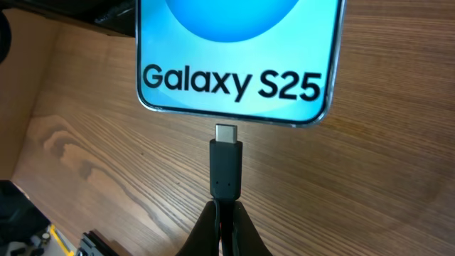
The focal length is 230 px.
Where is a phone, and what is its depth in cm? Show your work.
Pixel: (237, 56)
Opposite edges: (137, 63), (337, 63)
Apparent size = 337 - 137 = 200 px
Actual size ~ 7.0 cm
Depth = focal length * actual size / apparent size = 230 * 7.0 / 200 = 8.1 cm
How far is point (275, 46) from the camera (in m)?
0.071
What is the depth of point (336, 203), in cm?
28.8
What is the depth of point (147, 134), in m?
0.450
